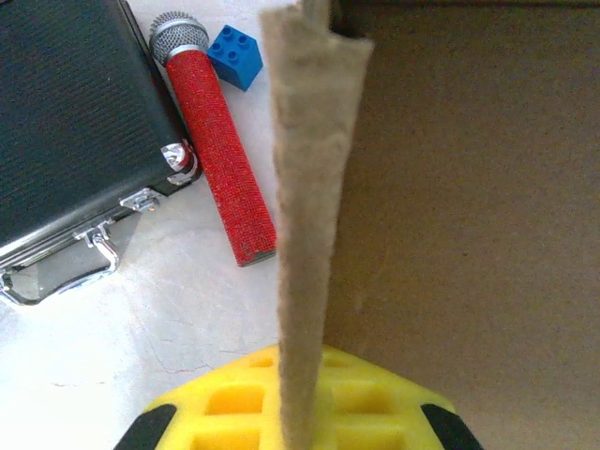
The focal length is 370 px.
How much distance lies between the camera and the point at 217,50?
0.996ft

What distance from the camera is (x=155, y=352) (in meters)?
0.32

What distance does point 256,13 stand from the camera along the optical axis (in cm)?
35.4

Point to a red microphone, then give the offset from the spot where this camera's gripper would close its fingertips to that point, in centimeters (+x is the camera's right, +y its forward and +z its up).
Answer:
(219, 159), offset (-6.1, 20.3, 8.8)

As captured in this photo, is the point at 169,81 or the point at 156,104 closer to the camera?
the point at 156,104

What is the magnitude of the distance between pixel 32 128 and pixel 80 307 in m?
0.15

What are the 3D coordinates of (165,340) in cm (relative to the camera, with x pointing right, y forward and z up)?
(-11.2, 31.7, -9.9)

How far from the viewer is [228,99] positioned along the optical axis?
0.34 meters

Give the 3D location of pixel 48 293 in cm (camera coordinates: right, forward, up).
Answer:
(-21.7, 32.0, -5.9)

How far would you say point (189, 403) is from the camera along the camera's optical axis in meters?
0.06

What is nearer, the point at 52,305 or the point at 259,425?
the point at 259,425

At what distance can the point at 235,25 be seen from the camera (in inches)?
13.91

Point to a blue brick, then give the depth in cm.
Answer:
(235,55), 30.4 cm

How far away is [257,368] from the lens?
7.7 centimetres

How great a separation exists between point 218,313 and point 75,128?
0.608 feet

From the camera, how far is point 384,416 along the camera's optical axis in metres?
0.06

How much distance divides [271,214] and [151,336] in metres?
0.15

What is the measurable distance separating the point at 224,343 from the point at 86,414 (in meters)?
0.14

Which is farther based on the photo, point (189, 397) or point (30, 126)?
point (30, 126)
